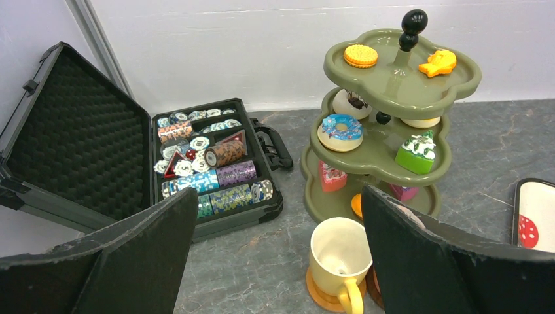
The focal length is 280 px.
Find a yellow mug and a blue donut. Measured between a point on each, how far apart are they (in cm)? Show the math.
Yellow mug: pixel (340, 261), depth ≈ 42.1 cm
Blue donut: pixel (336, 119), depth ≈ 44.3 cm
Offset across the image ≈ 21.5 cm
Depth offset = 44.3 − 42.1 = 2.2 cm
Total distance = √(offset across the image² + depth offset²) = √(21.5² + 2.2²) = 21.6 cm
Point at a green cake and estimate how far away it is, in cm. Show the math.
Pixel: (415, 157)
Edges: (410, 170), (424, 132)
Apparent size = √((424 − 410)² + (170 − 132)²) = 40 px
Real size ≈ 6.0 cm
Distance = focal length × real size / apparent size = 280 × 6.0 / 40 = 42.0 cm
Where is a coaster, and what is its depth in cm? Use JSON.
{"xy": [317, 294], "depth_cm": 40.9}
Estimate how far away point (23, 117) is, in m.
0.338
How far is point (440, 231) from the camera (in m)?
0.087
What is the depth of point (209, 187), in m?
0.488
